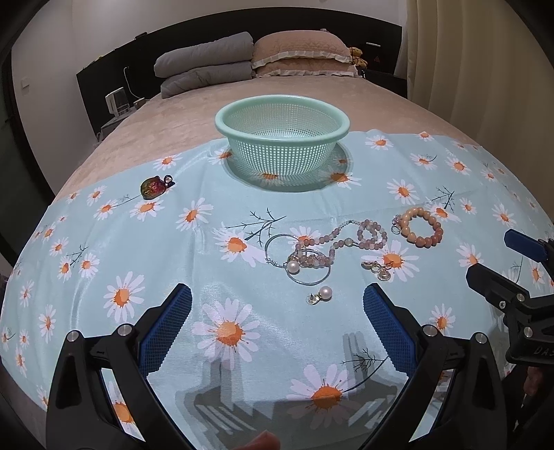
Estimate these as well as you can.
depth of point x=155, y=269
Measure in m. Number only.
0.205
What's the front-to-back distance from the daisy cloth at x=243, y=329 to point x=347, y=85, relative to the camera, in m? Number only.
0.673
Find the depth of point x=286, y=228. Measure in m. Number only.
0.243
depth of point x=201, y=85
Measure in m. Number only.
1.044
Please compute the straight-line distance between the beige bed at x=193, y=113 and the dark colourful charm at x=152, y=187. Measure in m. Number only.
0.430
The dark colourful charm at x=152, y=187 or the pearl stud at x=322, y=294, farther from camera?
dark colourful charm
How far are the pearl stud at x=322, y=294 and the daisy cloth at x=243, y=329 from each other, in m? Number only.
0.076
